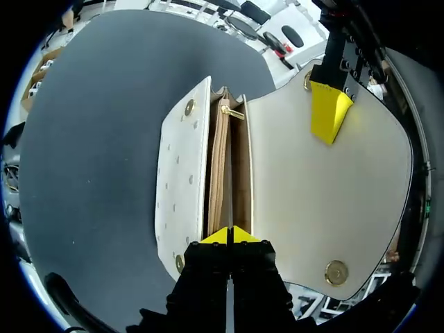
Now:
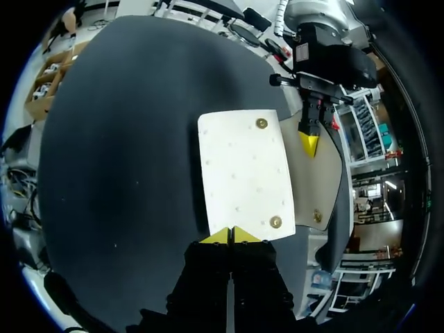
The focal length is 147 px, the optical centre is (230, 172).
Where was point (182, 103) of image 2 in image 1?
[143, 96]
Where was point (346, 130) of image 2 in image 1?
hidden
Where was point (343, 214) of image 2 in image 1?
hidden
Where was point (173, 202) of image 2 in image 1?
[124, 203]
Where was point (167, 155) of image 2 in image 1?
[120, 152]
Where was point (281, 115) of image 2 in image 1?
hidden
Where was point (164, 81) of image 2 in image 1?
[128, 74]
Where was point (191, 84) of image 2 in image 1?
[157, 74]
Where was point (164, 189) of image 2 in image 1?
[115, 189]
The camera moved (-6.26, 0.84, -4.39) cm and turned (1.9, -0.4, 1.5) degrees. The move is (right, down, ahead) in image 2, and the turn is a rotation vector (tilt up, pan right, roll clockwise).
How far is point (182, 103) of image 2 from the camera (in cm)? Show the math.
In image 1: (143, 96)
Lens distortion: too large to triangulate
Estimated depth ≈ 24.8 cm
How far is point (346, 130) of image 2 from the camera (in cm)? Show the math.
In image 1: hidden, so can't triangulate
Estimated depth ≈ 327.7 cm
